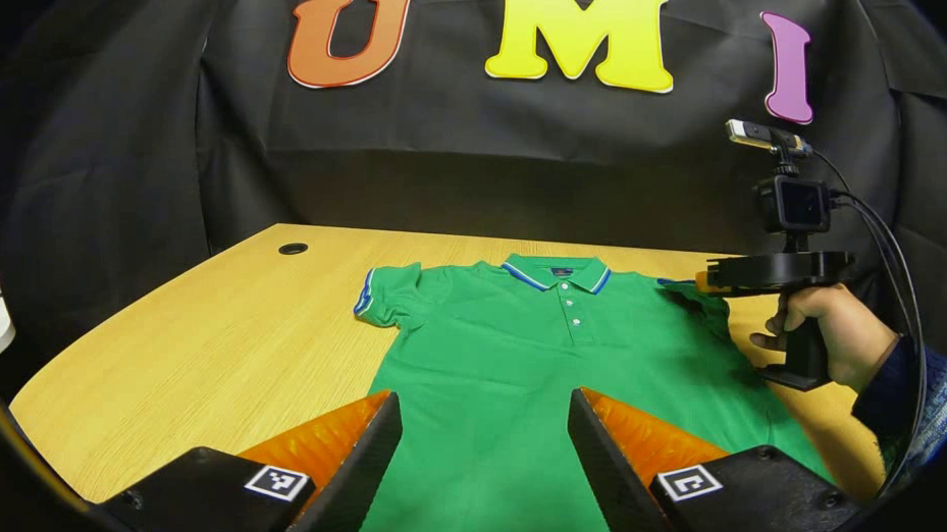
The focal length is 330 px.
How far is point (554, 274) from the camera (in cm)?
49.0
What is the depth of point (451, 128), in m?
0.53
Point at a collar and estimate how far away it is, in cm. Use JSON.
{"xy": [528, 268], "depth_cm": 50.0}
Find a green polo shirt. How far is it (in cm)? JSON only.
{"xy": [532, 326], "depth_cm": 36.7}
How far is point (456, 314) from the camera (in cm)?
38.7
